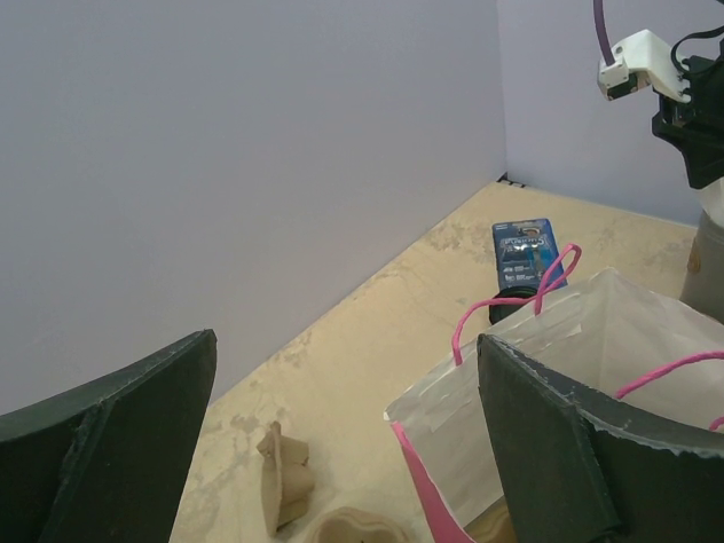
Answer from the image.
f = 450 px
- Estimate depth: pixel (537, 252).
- ~75.1 centimetres
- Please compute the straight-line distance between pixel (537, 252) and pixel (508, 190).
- ~23.6 centimetres
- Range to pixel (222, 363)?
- ~67.9 centimetres
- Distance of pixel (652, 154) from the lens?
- ~76.1 centimetres
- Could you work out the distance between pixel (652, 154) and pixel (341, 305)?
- ~60.1 centimetres
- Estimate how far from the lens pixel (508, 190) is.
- ~94.1 centimetres
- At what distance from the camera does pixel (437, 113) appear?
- ~80.9 centimetres
